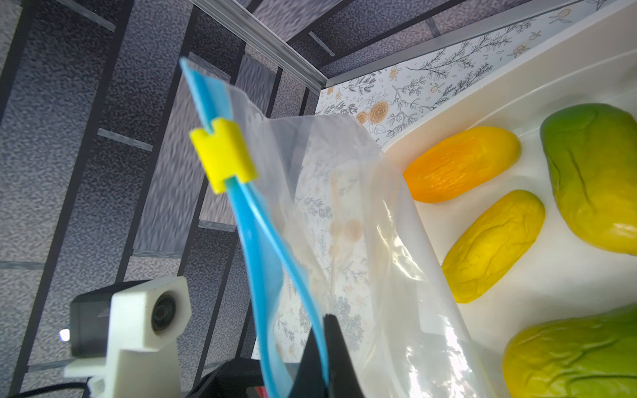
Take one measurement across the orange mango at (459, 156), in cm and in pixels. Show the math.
Real size ≈ 5.7 cm
Edges: (450, 137), (475, 186)
Size in pixels = √((475 - 450)² + (186 - 137)²) = 55 px
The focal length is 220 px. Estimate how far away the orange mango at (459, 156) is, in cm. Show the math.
Distance = focal length · real size / size in pixels = 220 · 5.7 / 55 = 22.8 cm
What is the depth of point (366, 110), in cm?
42.8
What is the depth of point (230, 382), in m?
0.148
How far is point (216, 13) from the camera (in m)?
0.430
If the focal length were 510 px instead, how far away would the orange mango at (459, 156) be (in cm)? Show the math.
Distance = focal length · real size / size in pixels = 510 · 5.7 / 55 = 52.9 cm
